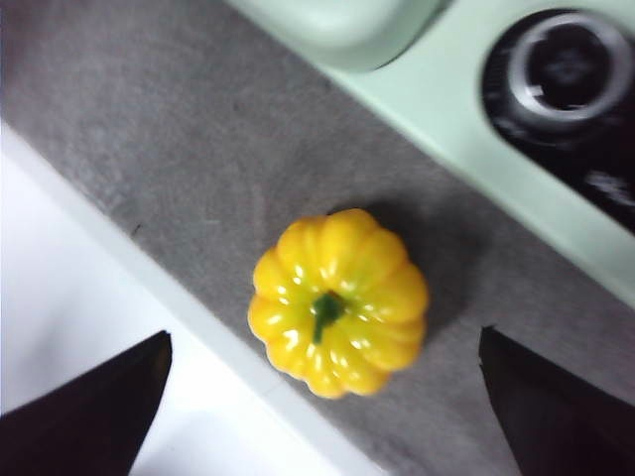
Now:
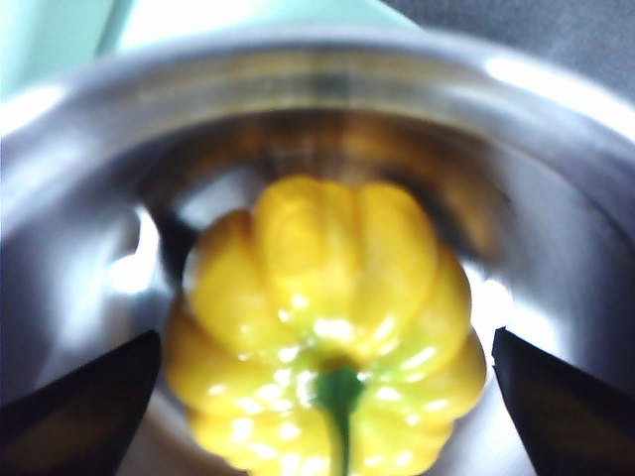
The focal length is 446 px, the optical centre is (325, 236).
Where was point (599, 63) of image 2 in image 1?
out of view
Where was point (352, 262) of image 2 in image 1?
moved
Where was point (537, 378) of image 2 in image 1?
on the gripper
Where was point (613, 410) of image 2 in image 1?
on the gripper
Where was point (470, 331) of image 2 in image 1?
moved
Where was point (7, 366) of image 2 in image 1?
out of view
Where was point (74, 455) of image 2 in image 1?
on the gripper
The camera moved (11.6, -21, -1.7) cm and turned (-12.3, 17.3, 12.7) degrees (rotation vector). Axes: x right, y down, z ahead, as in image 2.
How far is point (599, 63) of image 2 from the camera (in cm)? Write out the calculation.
Same point in image 1: out of view, so can't triangulate
Estimated depth ~ 18.1 cm
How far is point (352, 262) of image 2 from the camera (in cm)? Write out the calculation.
Same point in image 1: it moved, so can't triangulate
Estimated depth ~ 9.8 cm
